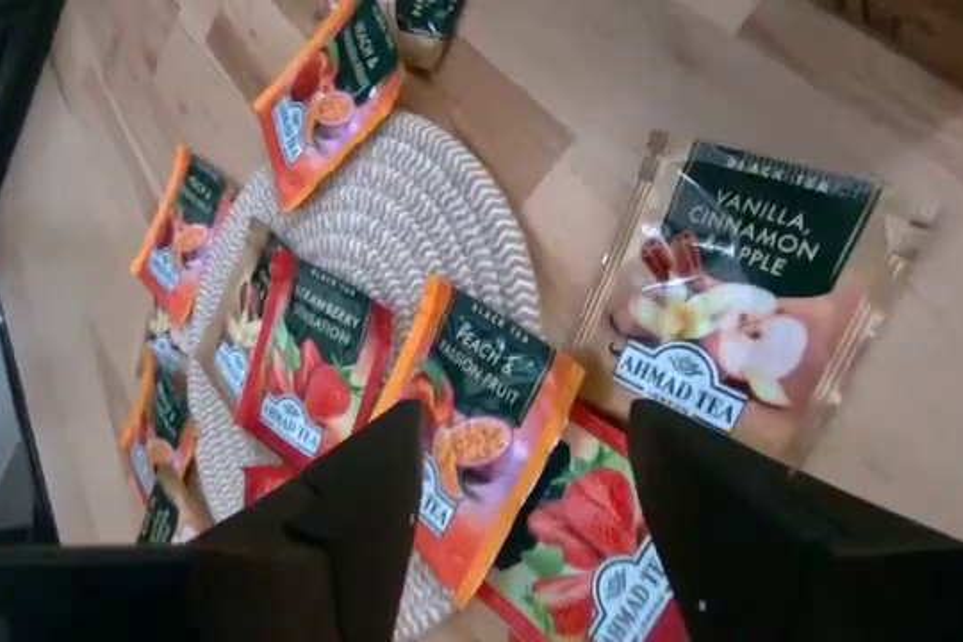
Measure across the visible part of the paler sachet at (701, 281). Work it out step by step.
Real size ≈ 6.4 cm
Opposite edges: (614, 247), (864, 345)
Size in pixels = √((864 − 614)² + (345 − 247)²) = 269 px
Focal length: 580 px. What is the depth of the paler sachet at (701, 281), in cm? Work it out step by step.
Distance from the camera = focal length × real size ÷ size in pixels = 580 × 6.4 ÷ 269 = 13.8 cm
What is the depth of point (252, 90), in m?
0.279
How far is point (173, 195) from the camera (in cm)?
30.8
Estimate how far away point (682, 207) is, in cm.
14.9
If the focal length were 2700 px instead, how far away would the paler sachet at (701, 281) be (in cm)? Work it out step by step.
Distance from the camera = focal length × real size ÷ size in pixels = 2700 × 6.4 ÷ 269 = 64.2 cm
